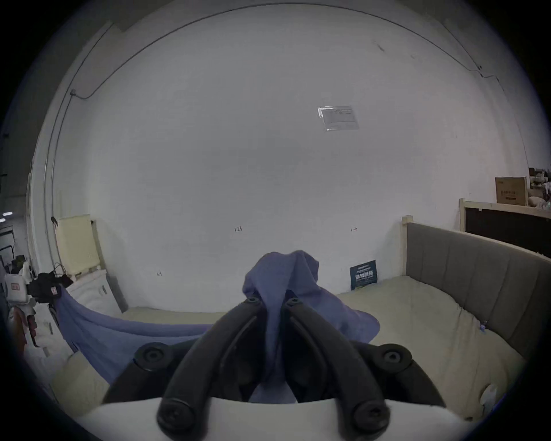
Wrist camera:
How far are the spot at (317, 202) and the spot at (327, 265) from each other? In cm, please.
34.5
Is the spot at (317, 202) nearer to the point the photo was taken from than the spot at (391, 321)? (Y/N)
N
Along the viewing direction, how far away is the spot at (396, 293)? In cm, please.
61.8
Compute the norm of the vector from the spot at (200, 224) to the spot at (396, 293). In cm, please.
109.2
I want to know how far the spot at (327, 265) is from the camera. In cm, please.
84.2
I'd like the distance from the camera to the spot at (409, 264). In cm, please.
70.5
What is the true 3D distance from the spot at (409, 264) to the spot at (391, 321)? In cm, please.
41.2
